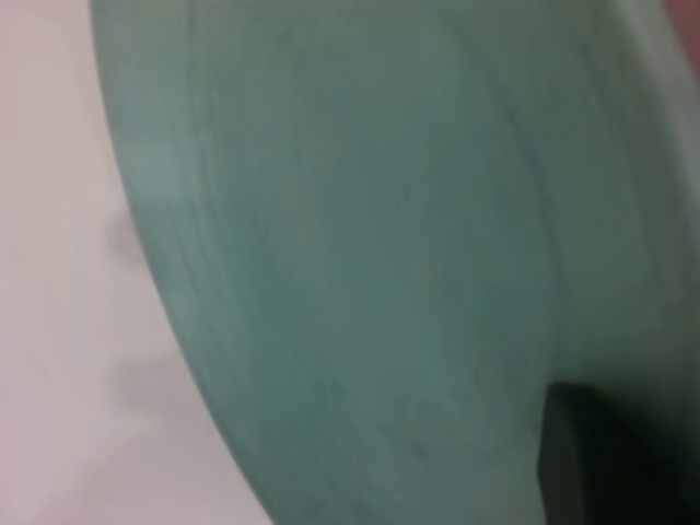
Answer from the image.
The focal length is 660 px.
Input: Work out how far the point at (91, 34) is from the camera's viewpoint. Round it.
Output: 32 cm
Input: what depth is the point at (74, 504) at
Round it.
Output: 33 cm
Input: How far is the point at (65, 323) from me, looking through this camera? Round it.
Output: 32 cm
